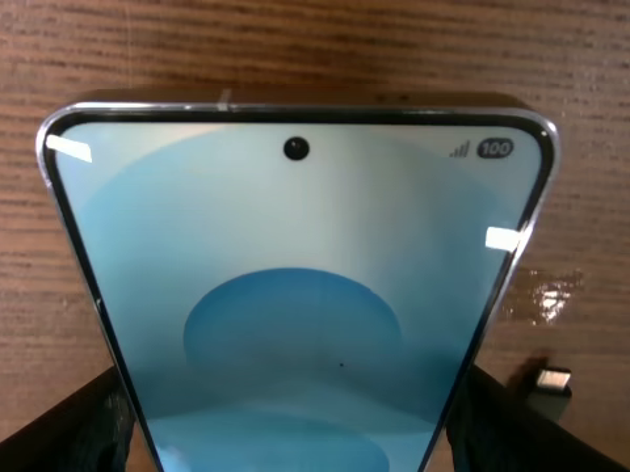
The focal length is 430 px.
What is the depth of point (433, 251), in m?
0.068
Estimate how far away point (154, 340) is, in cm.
7.9
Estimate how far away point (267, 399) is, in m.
0.088
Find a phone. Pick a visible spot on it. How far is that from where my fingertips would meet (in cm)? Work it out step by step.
Where the fingertips would meet: at (282, 388), depth: about 9.5 cm
Phone: at (299, 223), depth: about 6.5 cm
Forward = object depth - fingertip depth = 6.5 - 9.5 = -3.0 cm
Right of the fingertips: about 0.3 cm
Down from the fingertips: about -3.6 cm
Straight-line distance = sqrt(forward^2 + right^2 + down^2) = sqrt((-3.0)^2 + 0.3^2 + (-3.6)^2) = 4.7 cm
